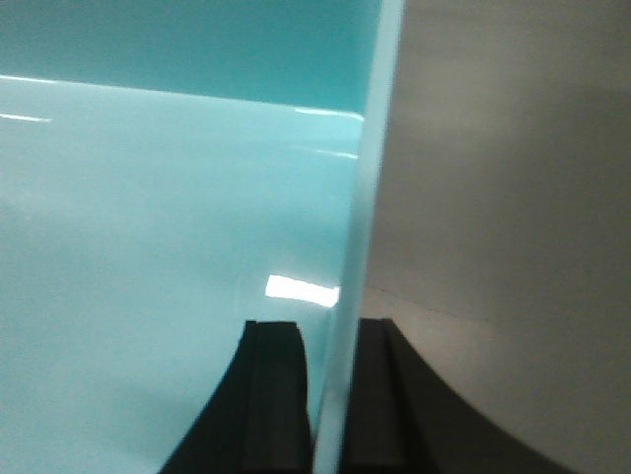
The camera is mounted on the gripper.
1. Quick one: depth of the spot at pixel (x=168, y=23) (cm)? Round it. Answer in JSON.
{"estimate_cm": 17}
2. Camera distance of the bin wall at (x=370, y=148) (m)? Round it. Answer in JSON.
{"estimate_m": 0.11}
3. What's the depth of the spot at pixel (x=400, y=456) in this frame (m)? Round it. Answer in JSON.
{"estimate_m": 0.07}
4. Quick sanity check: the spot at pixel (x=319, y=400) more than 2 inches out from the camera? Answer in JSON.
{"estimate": true}
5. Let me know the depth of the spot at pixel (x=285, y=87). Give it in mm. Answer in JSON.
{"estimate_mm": 195}
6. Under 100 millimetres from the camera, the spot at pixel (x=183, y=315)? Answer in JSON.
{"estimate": false}
